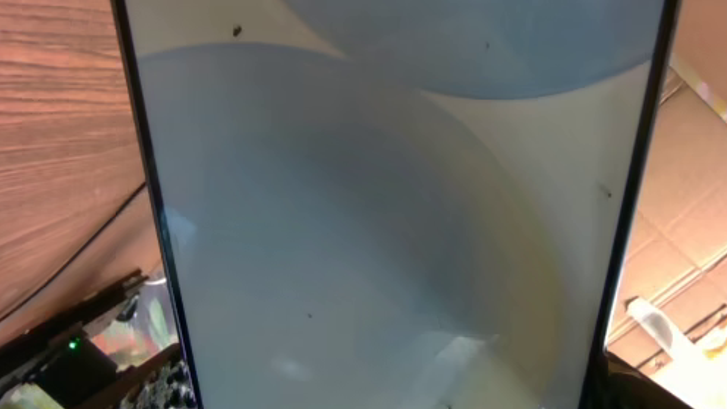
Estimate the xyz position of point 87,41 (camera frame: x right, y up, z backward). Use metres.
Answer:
(-0.146, 0.086, -0.260)

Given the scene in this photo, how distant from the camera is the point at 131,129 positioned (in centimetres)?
36.9

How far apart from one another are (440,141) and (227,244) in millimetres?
37

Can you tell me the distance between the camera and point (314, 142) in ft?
0.23

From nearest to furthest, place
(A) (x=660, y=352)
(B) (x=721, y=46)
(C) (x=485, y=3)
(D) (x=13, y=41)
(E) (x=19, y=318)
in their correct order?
(C) (x=485, y=3), (D) (x=13, y=41), (E) (x=19, y=318), (B) (x=721, y=46), (A) (x=660, y=352)

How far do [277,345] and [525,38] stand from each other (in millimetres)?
63

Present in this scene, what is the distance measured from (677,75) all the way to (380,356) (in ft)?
3.08

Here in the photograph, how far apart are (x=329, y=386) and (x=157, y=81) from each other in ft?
0.19

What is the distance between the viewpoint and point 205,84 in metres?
0.07

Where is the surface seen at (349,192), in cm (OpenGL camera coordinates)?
(-0.2, 0.2, -7.3)

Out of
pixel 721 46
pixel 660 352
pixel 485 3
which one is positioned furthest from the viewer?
pixel 660 352

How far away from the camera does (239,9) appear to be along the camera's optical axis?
0.06 m

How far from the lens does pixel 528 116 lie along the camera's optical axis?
0.213ft

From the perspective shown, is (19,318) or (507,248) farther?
(19,318)

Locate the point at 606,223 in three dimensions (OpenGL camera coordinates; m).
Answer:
(0.037, -0.003, -0.069)

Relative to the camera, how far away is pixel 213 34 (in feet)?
0.21

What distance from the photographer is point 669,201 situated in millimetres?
855

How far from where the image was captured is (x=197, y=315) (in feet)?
0.27

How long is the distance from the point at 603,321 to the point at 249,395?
0.206 feet

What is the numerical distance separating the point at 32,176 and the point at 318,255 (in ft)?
1.03

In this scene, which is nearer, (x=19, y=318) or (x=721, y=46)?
(x=19, y=318)

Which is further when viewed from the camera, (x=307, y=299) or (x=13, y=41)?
(x=13, y=41)

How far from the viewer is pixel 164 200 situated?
0.248ft
